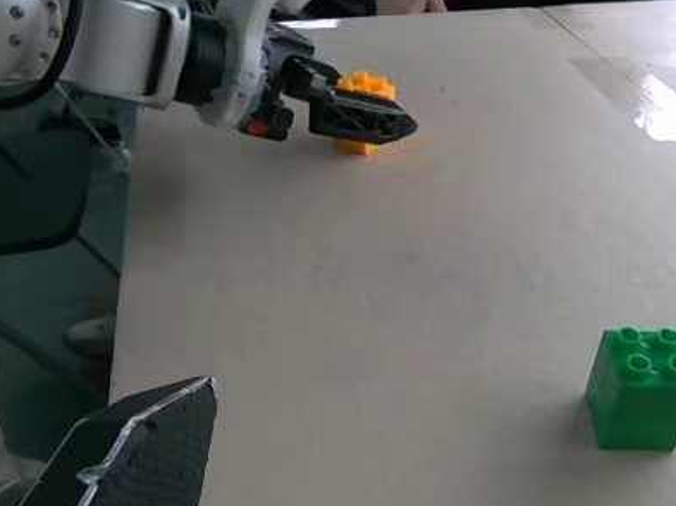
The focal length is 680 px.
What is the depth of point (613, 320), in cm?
32.8
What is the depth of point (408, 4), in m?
0.880
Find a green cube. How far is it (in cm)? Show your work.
Location: (640, 367)
Edges: (635, 450), (641, 331)
Size in pixels = sqrt((641 - 635)^2 + (450 - 331)^2) = 119 px
Real size ≈ 4.7 cm
Distance = focal length * real size / size in pixels = 680 * 4.7 / 119 = 26.9 cm
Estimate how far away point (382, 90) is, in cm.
44.9
